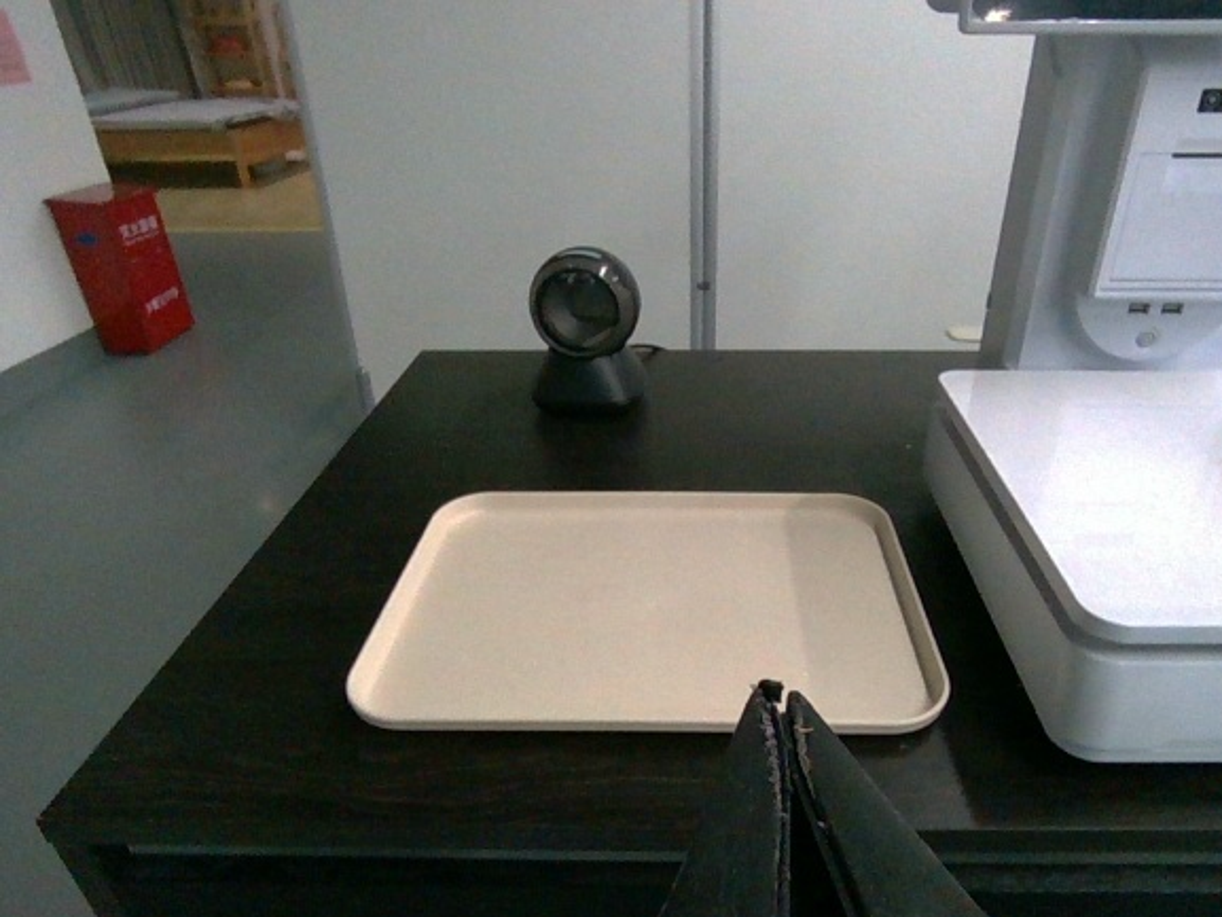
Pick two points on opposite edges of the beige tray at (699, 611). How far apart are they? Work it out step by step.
True size ≈ 29.8 cm
Opposite edges: (384, 610), (922, 613)
Apparent size = √((922 − 384)² + (613 − 610)²) = 538 px
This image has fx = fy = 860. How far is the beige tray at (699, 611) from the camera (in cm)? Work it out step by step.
Depth = focal length × true size ÷ apparent size = 860 × 29.8 ÷ 538 = 47.6 cm
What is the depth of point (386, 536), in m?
0.566
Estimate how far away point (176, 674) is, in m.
0.450
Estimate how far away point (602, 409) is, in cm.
72.3
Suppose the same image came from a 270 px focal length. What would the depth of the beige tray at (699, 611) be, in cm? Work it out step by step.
Depth = focal length × true size ÷ apparent size = 270 × 29.8 ÷ 538 = 15.0 cm
